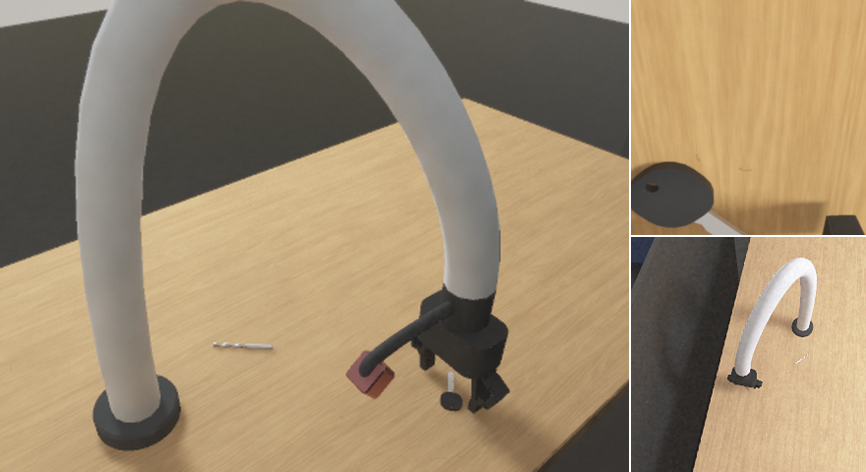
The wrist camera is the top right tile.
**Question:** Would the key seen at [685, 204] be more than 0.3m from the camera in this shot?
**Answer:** No.

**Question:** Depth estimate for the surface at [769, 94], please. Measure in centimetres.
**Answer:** 12.2cm.

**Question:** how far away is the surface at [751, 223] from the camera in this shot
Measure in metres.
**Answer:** 0.154m.

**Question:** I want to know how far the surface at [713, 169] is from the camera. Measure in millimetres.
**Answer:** 138mm.

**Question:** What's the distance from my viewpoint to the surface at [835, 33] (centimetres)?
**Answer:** 11.3cm.

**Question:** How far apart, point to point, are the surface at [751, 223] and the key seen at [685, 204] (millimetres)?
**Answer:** 25mm.

